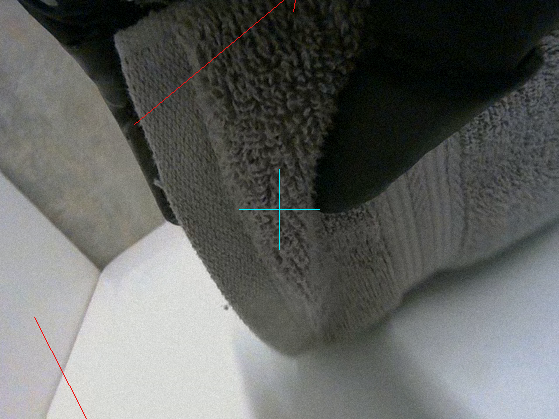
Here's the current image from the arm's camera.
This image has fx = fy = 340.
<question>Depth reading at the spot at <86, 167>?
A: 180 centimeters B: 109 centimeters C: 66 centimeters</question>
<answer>C</answer>
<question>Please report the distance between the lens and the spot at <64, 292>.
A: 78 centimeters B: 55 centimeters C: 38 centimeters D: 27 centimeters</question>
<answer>B</answer>
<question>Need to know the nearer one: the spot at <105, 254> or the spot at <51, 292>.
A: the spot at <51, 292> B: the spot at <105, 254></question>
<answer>A</answer>
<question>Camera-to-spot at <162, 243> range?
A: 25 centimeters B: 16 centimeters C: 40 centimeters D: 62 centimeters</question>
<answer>D</answer>
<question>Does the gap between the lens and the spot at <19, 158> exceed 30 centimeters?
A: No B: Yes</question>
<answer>B</answer>
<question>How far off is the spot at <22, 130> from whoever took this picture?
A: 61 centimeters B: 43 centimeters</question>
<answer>A</answer>
